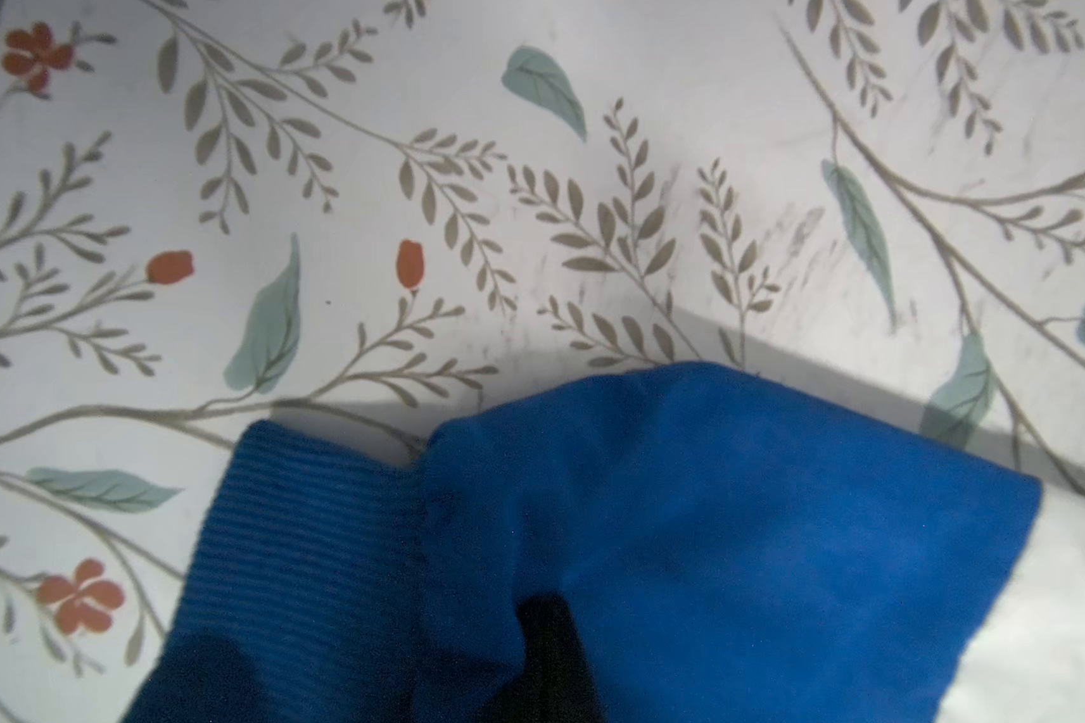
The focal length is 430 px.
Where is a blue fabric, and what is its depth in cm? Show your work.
Location: (777, 554)
Endpoints: (194, 561), (1013, 561)
Size in pixels = 1013 - 194 = 819 px
Physical size: about 18.8 cm
Depth = focal length * physical size / size in pixels = 430 * 18.8 / 819 = 9.9 cm
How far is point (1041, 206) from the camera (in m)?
0.108
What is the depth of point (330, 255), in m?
0.094
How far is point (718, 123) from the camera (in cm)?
10.1
